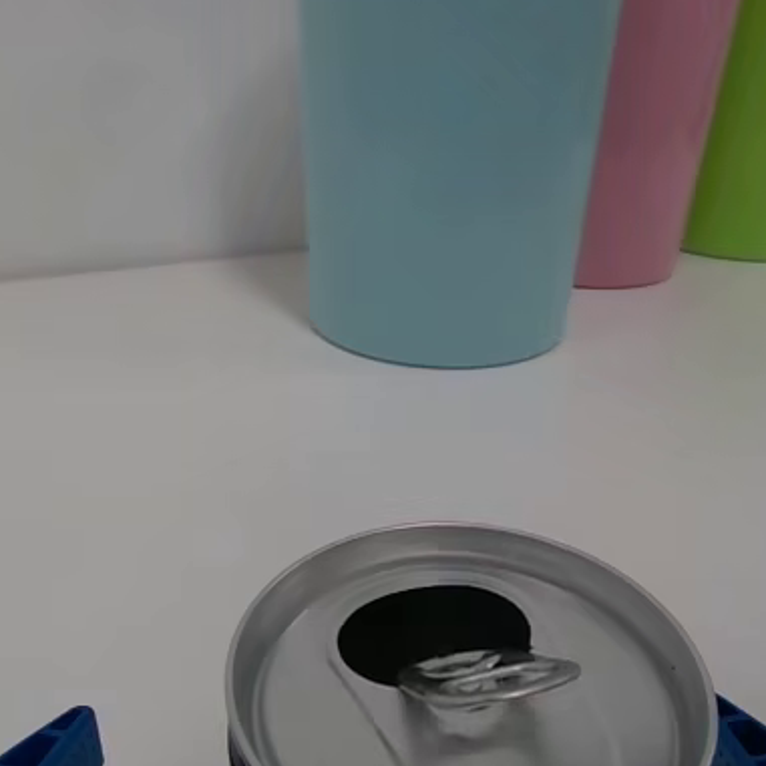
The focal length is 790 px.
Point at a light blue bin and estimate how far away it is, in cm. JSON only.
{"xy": [457, 57], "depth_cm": 33.2}
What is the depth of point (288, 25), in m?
0.51
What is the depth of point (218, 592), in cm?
25.6
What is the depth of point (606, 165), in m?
0.49
